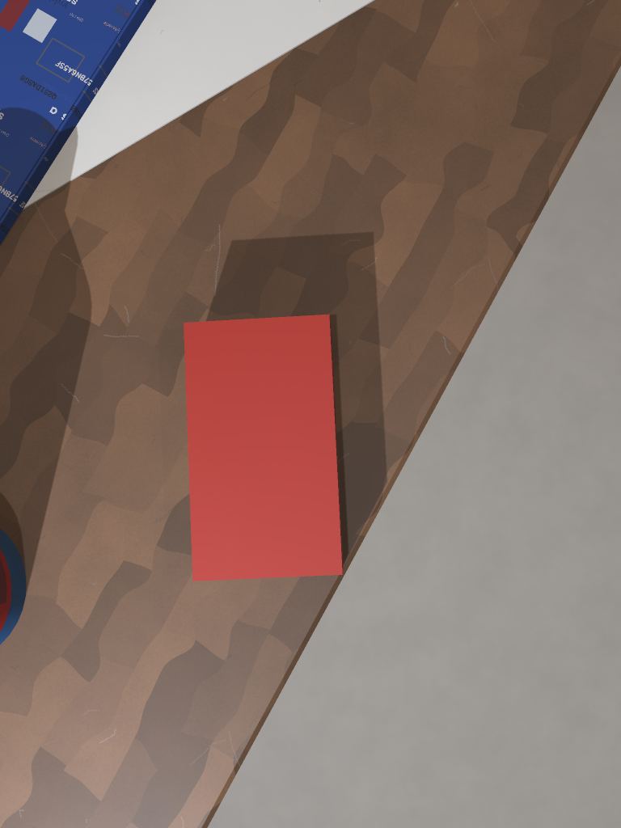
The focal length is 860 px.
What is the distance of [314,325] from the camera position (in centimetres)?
30.6

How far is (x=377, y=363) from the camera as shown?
1.107ft

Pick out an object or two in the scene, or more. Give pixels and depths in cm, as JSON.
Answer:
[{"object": "block", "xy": [263, 449], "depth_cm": 30.3}]

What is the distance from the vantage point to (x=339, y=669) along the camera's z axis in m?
1.23

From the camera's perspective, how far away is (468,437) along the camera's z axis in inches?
49.21

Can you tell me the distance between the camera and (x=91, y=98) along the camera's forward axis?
35.0 cm

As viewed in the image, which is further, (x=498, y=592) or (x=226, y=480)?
(x=498, y=592)

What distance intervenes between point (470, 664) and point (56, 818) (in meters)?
0.97

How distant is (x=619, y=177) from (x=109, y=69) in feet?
3.57

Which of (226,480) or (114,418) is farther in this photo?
(114,418)

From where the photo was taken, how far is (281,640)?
0.33 meters

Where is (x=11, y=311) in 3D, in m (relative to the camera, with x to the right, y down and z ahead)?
(-0.121, -0.041, 0.346)

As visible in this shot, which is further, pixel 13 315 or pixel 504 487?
pixel 504 487

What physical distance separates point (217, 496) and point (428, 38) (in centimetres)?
20.4

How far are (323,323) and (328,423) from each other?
0.04 meters

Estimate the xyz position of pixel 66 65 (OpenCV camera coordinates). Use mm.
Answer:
(-97, -140, 343)

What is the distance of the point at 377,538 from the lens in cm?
124.4

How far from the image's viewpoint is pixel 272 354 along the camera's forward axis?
0.30m
